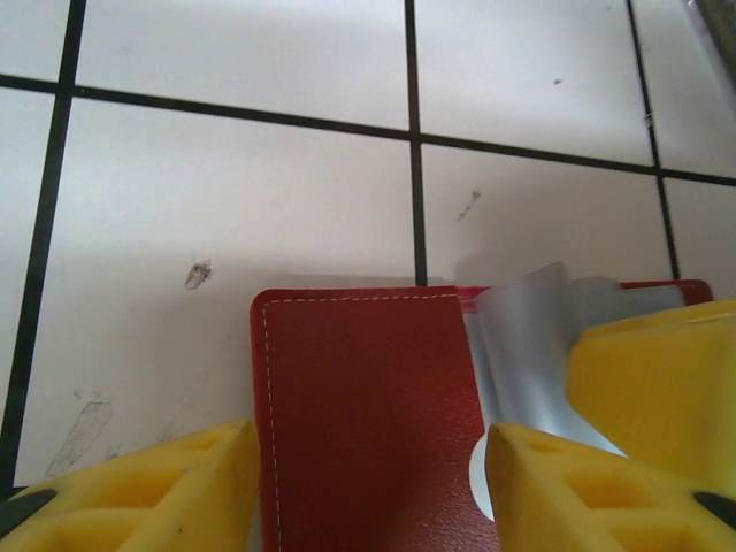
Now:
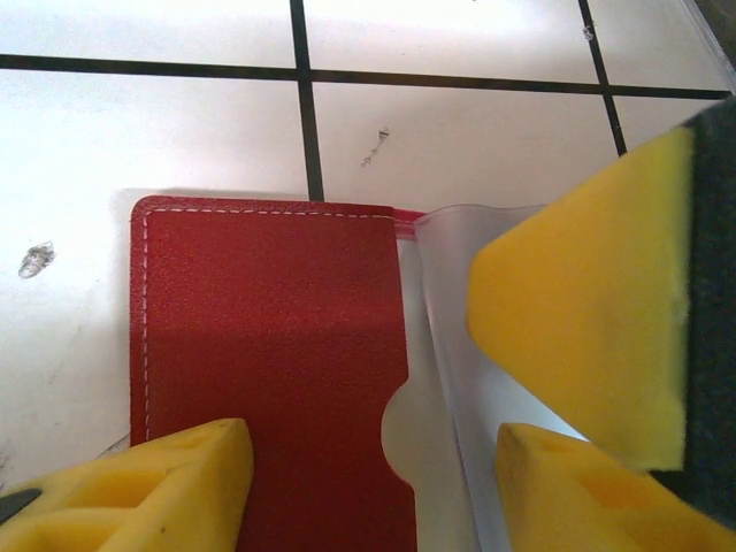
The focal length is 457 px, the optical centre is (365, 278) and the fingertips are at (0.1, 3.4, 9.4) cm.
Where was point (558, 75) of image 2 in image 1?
[620, 156]
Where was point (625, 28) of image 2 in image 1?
[679, 118]
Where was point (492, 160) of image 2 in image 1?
[562, 225]
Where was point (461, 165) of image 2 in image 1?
[537, 227]
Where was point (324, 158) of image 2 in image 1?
[428, 211]
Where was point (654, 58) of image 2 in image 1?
[703, 148]
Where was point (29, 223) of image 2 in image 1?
[194, 243]
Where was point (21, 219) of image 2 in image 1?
[188, 239]
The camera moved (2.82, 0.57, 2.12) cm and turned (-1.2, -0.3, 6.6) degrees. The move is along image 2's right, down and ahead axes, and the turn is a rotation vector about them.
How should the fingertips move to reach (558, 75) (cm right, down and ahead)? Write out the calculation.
In image 1: (620, 156)
Lens distortion: small
Without the rotation = (620, 156) rotated by (1.2, 0.3, -6.6) degrees = (608, 116)
Disparity in x = 608 - 558 = 50 px
Pixels from centre = 608 - 365 = 243 px
Depth = (focal length * move right - pixels from centre * move ahead) / disparity = (457 * 2.82 - 243 * 2.12) / 50 = (1288.74 - 515.16) / 50 = 773.58 / 50 = 15.5 cm
Right of the camera = (x - centre x) * depth / focal length = (558 - 365) * 15.5 / 457 = 6.5 cm
Down from the camera = (y - centre y) * depth / focal length = (75 - 278) * 15.5 / 457 = -6.9 cm
Offset = (right, down, depth) - fingertips = (6.5, -6.9, 15.5) - (0.1, 3.4, 9.4) = (6.4, -10.3, 6.1) cm
Would closing now pinch that exact spot? no
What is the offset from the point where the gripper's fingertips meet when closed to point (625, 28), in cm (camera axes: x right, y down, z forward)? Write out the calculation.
In image 1: (679, 118)
Lens distortion: small
Without the rotation = (679, 118) rotated by (1.2, 0.3, -6.6) degrees = (664, 71)
Disparity in y = 71 - 28 = 43 px
Pixels from centre = 71 - 278 = -207 px
Depth = (focal length * move down - pixels from centre * move ahead) / disparity = (457 * 0.57 - (-207) * 2.12) / 43 = (260.49 - (-438.84)) / 43 = 699.33 / 43 = 16.3 cm
Right of the camera: about 9.4 cm
Down from the camera: about -9.1 cm
Offset = (right, down, depth) - fingertips = (9.4, -9.1, 16.3) - (0.1, 3.4, 9.4) = (9.3, -12.5, 6.9) cm
Would closing now pinch that exact spot? no
